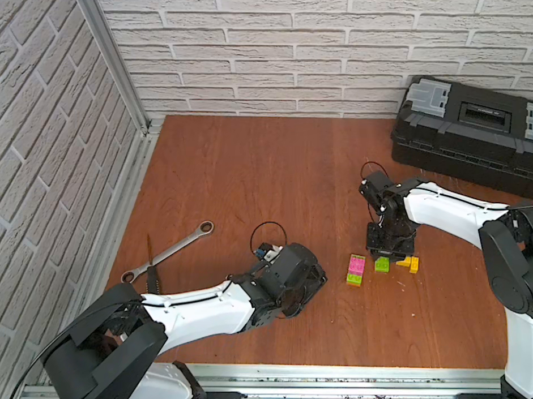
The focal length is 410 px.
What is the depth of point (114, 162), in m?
1.114
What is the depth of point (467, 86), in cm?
114.2
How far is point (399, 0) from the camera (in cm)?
96.9
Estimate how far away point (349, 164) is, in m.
1.139
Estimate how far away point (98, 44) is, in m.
1.017
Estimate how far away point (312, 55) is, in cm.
109.0
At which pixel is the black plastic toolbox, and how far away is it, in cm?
(500, 141), 96.6 cm
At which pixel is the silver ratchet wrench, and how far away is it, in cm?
(205, 229), 99.2 cm
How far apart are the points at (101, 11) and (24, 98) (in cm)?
33.1
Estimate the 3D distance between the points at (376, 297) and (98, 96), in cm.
83.2
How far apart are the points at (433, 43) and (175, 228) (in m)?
0.806
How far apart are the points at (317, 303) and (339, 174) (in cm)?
36.5
